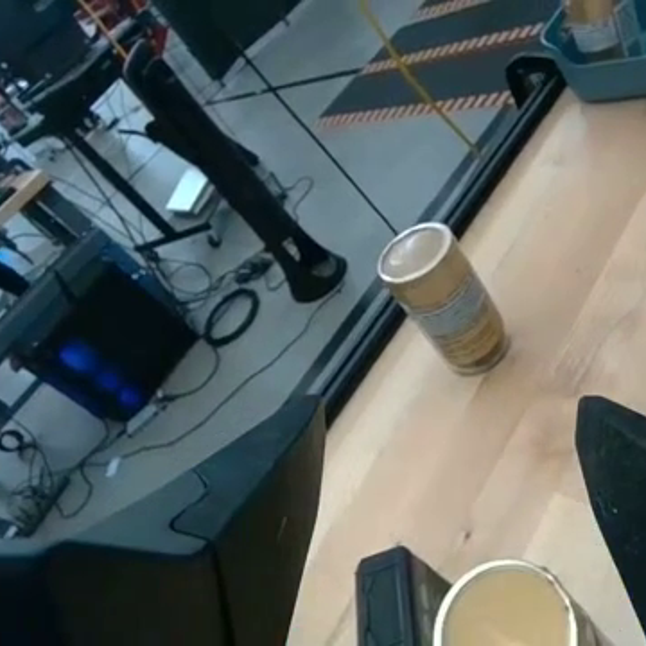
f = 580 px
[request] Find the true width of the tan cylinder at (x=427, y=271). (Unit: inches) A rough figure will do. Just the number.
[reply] 2
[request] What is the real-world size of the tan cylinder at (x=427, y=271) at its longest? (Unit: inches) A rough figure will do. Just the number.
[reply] 5
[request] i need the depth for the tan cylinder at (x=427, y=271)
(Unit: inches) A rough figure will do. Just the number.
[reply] 15
